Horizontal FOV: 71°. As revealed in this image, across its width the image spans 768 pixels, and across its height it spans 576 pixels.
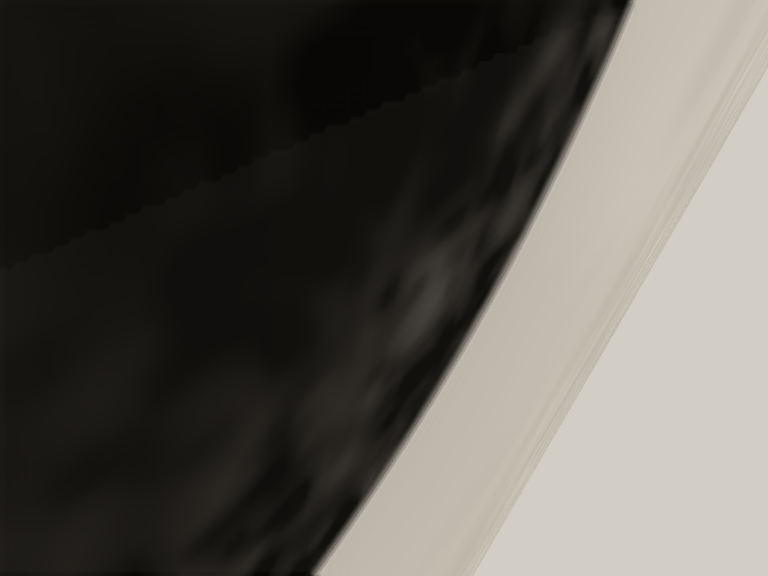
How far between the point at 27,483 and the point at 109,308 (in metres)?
0.027

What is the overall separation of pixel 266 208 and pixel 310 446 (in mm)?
87

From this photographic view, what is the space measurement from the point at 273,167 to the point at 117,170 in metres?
0.026

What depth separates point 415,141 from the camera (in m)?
0.118

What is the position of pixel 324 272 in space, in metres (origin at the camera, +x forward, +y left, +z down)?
(0.112, 0.012, -0.003)

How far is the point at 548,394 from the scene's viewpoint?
0.287ft

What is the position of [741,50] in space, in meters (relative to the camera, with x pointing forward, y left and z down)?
(0.075, -0.050, -0.033)

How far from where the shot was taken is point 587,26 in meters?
0.178

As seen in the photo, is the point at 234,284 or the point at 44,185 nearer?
the point at 44,185

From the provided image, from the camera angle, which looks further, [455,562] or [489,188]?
[489,188]

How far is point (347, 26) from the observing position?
82 mm

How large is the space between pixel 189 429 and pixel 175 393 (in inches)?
0.46

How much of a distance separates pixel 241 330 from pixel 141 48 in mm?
52

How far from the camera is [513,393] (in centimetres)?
4.2

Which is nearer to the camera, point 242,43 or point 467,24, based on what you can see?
point 242,43

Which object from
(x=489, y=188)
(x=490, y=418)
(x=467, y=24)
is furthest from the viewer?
(x=489, y=188)

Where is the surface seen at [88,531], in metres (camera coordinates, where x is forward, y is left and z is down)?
(0.089, 0.048, 0.040)

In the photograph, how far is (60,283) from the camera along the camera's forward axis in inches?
2.47

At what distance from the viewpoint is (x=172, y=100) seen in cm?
6.4

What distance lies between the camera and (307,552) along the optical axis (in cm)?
20.1

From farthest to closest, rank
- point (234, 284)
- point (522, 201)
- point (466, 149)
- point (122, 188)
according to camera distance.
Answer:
point (522, 201)
point (466, 149)
point (234, 284)
point (122, 188)

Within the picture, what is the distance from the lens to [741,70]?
0.108m

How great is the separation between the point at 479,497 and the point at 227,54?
0.063 metres
